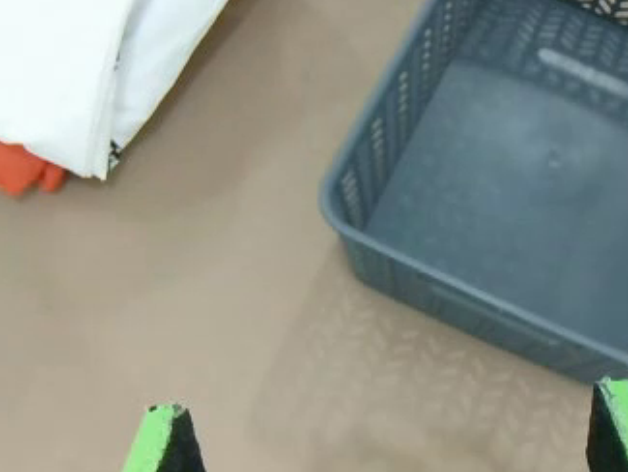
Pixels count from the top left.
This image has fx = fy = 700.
Taking depth into account, what's the distance between the spot at pixel column 528, row 341 and the spot at pixel column 286, row 126?
A) 0.370 metres
B) 0.234 metres
=> B) 0.234 metres
Please give distance of the spot at pixel column 580, row 327 from the spot at pixel column 350, row 275.
A) 0.059 metres
B) 0.262 metres
C) 0.097 metres
D) 0.159 metres
=> D) 0.159 metres
Compared with the spot at pixel column 528, row 341, is the spot at pixel column 101, row 124 closer to the camera?
A) Yes
B) No
=> B) No
